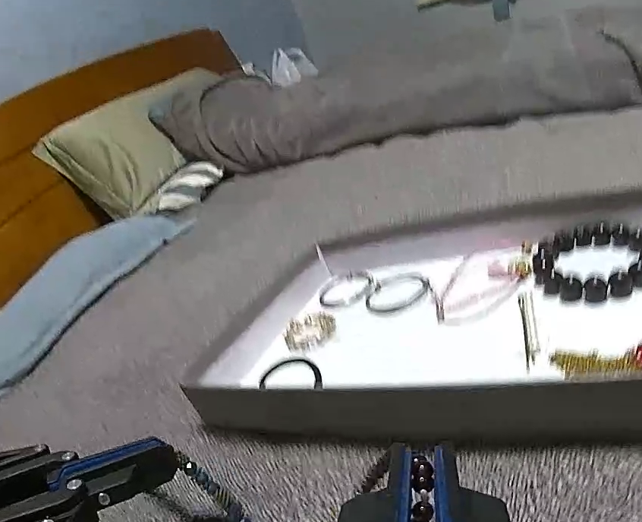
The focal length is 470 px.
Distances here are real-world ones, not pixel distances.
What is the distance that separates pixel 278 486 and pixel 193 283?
402 mm

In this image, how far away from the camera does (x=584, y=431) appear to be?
148 millimetres

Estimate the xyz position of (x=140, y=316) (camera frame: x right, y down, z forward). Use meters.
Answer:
(-0.235, 0.061, 0.568)

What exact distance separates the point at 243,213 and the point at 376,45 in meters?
1.843

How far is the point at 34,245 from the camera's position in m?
1.068

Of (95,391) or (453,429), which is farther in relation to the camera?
(95,391)

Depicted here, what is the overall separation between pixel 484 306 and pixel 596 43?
61.1 cm

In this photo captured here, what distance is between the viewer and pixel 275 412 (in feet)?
0.762

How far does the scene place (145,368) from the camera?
422 millimetres

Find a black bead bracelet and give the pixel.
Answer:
(598,267)

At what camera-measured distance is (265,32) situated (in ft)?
6.938

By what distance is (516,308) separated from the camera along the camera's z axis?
256 millimetres

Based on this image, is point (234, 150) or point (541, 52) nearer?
point (541, 52)

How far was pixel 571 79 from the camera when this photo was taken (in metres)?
0.608

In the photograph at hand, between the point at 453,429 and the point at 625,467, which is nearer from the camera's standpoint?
the point at 625,467

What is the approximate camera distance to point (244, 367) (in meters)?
0.323

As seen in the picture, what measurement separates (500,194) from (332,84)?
0.840 m

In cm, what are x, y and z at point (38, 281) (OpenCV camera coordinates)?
(-57.8, 1.2, 82.5)
